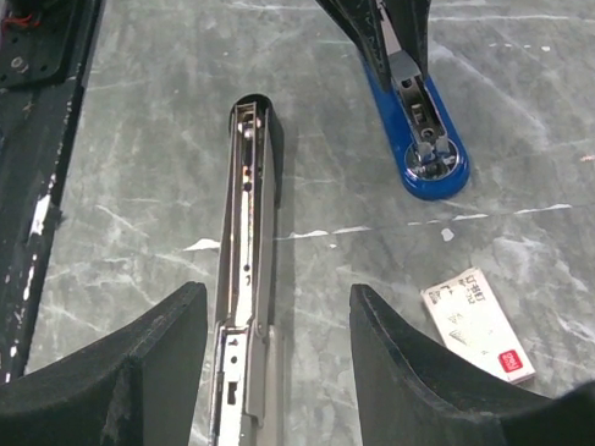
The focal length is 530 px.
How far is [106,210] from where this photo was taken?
0.354 m

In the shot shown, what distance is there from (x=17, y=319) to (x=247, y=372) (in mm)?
178

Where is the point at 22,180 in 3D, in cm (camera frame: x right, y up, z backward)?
(-20.2, 3.1, -38.8)

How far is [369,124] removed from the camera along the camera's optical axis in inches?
12.65

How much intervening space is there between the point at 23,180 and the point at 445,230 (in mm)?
301

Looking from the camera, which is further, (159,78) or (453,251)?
(159,78)

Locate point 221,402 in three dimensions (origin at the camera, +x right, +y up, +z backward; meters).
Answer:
(-0.036, -0.085, -0.249)

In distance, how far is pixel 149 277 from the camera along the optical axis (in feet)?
1.055

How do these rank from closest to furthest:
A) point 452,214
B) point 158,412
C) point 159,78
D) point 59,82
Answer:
point 158,412, point 452,214, point 159,78, point 59,82

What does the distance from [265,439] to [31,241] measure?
0.218 metres

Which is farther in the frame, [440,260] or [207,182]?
[207,182]

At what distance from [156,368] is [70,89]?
37.4cm

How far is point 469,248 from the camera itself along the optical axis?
272mm

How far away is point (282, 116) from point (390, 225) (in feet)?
0.348

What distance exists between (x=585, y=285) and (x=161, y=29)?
34.4 cm

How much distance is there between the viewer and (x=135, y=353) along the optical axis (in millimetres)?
92

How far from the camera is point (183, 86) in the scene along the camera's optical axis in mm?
381

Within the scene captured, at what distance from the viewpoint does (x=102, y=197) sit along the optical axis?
0.360 metres

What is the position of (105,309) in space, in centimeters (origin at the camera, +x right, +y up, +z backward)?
(-11.7, -5.3, -32.1)

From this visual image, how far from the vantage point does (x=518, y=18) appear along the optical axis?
32.1 cm

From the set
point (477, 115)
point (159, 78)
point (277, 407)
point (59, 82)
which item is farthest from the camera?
point (59, 82)

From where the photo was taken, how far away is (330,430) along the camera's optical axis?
254 mm

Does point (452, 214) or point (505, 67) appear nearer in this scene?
point (452, 214)
